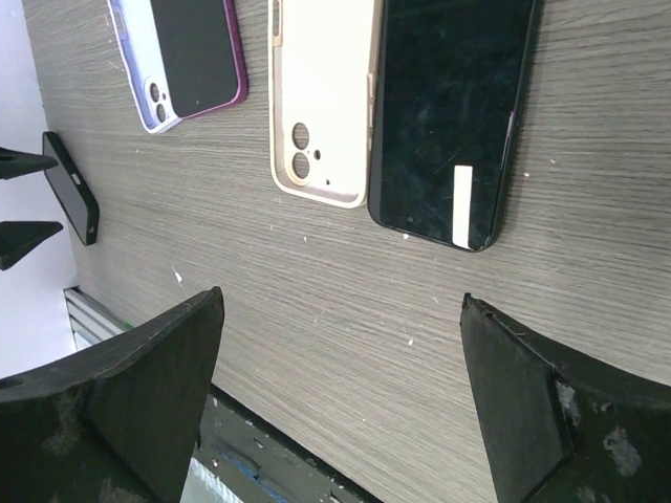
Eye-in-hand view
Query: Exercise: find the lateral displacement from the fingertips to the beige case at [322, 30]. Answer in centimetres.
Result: left 1.2 centimetres
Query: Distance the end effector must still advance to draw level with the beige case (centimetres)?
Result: 16.3 centimetres
